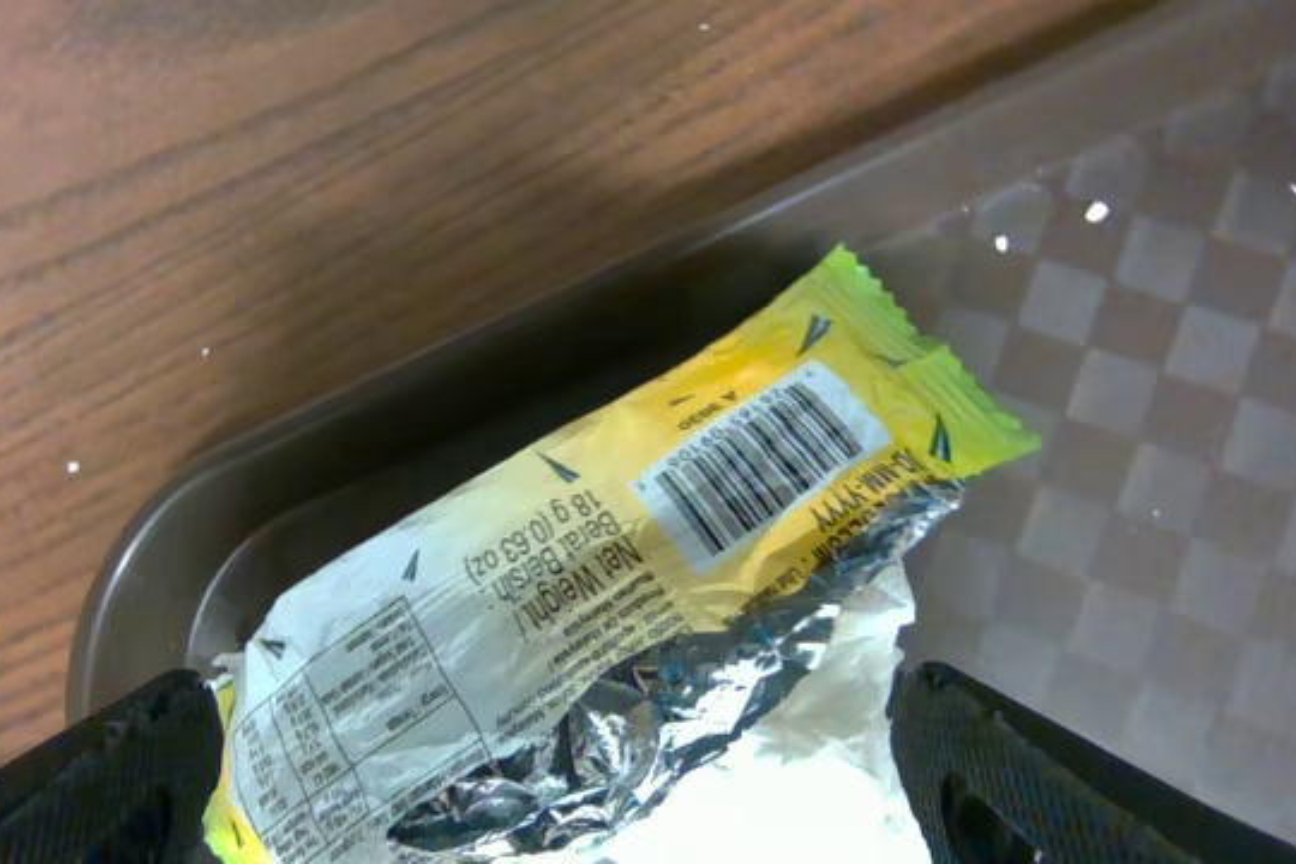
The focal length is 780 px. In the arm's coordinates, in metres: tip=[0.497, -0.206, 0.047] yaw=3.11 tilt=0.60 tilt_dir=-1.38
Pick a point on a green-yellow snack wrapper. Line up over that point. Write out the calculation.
Green-yellow snack wrapper: pixel (663, 541)
Where the gripper would land: (548, 698)
Offset right in the image ≈ 0.015 m
Offset up in the image ≈ 0.020 m
Image right, in the arm's axes = (cos(yaw), sin(yaw)) = (cos(3.11), sin(3.11)) = (-1.000, 0.032)
Image up, in the arm's axes = (-sin(yaw), cos(yaw)) = (-0.032, -1.000)
Move = offset right × image right + offset up × image up = 0.015 × (-1.000, 0.032) + 0.020 × (-0.032, -1.000) = (-0.016, -0.020) m
Goal = tip + move = (0.497, -0.206) + (-0.016, -0.020) = (0.481, -0.226) m
Distance to move = √((-0.016)² + (-0.020)²) = 0.026 m
Lined up before the move (within 0.02 m)? 0.026 ≥ 0.02, so no
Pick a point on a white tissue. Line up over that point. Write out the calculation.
White tissue: pixel (841, 769)
Where the gripper would land: (548, 698)
Offset right in the image ≈ 0.039 m
Offset up in the image ≈ -0.010 m
Image right, in the arm's axes = (cos(yaw), sin(yaw)) = (cos(3.11), sin(3.11)) = (-1.000, 0.032)
Image up, in the arm's axes = (-sin(yaw), cos(yaw)) = (-0.032, -1.000)
Move = offset right × image right + offset up × image up = 0.039 × (-1.000, 0.032) + (-0.010) × (-0.032, -1.000) = (-0.039, 0.011) m
Goal = tip + move = (0.497, -0.206) + (-0.039, 0.011) = (0.458, -0.195) m
Distance to move = √((-0.039)² + 0.011²) = 0.041 m
Lined up before the move (within 0.02 m)? 0.041 ≥ 0.02, so no
